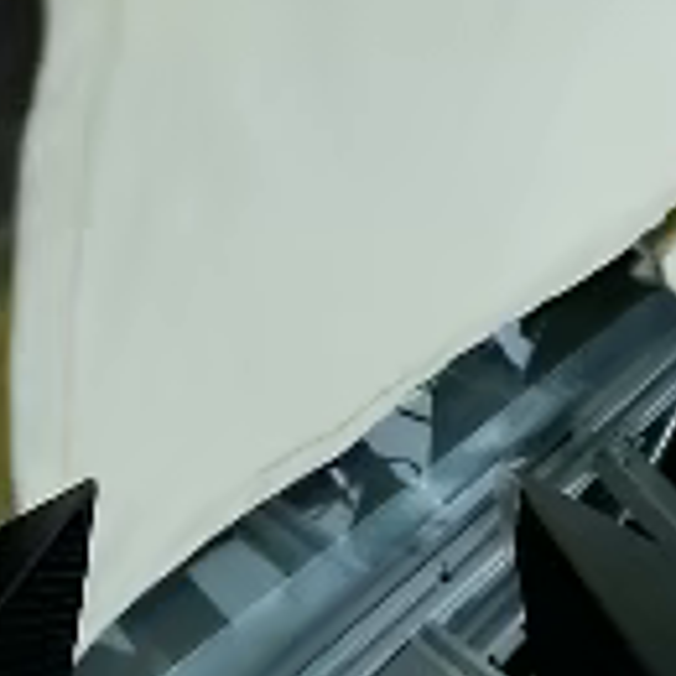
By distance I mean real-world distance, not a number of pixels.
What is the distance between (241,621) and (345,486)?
0.187 ft

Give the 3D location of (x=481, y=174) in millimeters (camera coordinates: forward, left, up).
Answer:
(353, -40, 46)

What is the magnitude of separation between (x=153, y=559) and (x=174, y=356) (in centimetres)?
7.4

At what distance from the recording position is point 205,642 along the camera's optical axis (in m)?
0.398

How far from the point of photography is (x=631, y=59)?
15.49 inches

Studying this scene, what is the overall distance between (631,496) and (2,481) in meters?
0.452

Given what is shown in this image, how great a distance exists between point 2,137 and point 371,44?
0.099 m

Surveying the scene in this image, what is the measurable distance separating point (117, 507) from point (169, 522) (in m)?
0.028

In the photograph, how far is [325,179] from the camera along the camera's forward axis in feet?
0.938

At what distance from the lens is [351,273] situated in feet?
1.058

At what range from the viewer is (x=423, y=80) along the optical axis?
0.297 meters

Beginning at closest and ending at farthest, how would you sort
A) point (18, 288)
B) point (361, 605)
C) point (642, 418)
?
point (18, 288) < point (361, 605) < point (642, 418)

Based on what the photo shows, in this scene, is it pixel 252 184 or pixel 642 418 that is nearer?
pixel 252 184

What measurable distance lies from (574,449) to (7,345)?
461 millimetres

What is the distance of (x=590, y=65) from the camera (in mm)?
370

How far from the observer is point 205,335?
0.933ft

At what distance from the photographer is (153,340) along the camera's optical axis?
0.268 meters

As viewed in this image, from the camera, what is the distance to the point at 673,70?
16.92 inches

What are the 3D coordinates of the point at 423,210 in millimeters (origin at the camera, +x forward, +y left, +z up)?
(336, -23, 34)

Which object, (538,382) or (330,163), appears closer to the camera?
(330,163)

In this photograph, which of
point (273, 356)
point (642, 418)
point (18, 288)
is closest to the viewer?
point (18, 288)

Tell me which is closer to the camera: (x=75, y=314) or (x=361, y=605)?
(x=75, y=314)

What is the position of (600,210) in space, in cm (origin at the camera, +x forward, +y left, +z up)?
(45.3, -9.4, 4.6)
